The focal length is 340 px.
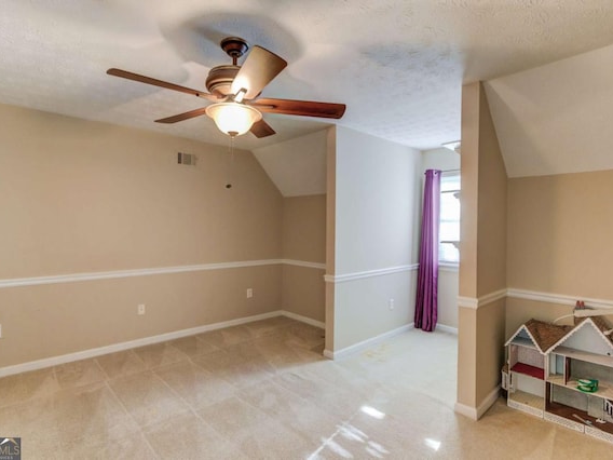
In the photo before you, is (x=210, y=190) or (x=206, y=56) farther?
(x=210, y=190)

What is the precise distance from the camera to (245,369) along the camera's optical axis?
3.26 m

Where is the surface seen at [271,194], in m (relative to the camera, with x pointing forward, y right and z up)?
(5.06, -0.53, 0.53)

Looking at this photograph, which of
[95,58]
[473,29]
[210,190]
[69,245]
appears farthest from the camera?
[210,190]

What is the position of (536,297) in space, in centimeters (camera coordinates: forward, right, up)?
(283, 189, -55)

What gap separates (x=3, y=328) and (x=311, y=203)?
3.55m

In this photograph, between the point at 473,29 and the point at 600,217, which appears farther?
the point at 600,217

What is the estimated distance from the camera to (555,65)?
2.18 meters

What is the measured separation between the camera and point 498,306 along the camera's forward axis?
9.32 feet

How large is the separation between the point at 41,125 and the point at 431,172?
436cm

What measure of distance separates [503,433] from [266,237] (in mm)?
3548

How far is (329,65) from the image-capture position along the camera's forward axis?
87.5 inches

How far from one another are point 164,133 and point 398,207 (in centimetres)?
301

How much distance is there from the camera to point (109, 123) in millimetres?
3560

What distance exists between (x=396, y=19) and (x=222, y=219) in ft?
11.0

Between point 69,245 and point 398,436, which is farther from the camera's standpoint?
point 69,245

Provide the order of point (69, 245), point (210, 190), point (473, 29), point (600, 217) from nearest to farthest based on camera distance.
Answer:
point (473, 29)
point (600, 217)
point (69, 245)
point (210, 190)

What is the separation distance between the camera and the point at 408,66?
7.33ft

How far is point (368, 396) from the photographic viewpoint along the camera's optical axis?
2.79 metres

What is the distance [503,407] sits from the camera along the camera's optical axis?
2.67 m

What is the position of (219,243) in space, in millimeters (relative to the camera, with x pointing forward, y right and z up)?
(4521, -1168, -180)

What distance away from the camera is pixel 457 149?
12.0 ft

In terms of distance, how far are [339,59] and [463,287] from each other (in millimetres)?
1842
